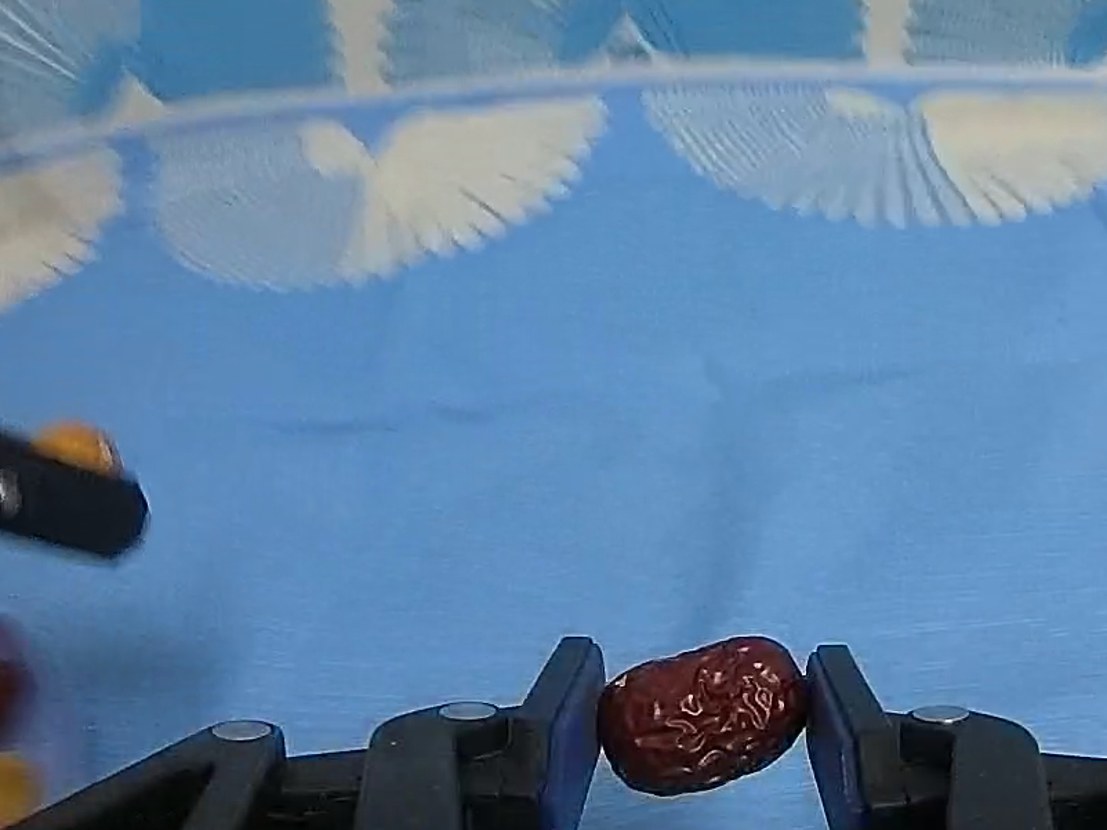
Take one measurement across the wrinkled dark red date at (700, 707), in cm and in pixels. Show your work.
True span ≈ 1.9 cm
Opposite edges: (685, 650), (722, 785)
Span in pixels = sqrt((722 - 685)^2 + (785 - 650)^2) = 140 px
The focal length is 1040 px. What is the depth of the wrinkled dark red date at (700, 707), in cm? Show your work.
Distance = focal length * true span / span in pixels = 1040 * 1.9 / 140 = 14.1 cm
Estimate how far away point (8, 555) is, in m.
0.34
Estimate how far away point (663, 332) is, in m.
0.42
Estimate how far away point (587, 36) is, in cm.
55.8
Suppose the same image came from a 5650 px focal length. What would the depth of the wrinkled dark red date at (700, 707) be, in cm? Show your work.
Distance = focal length * true span / span in pixels = 5650 * 1.9 / 140 = 76.7 cm
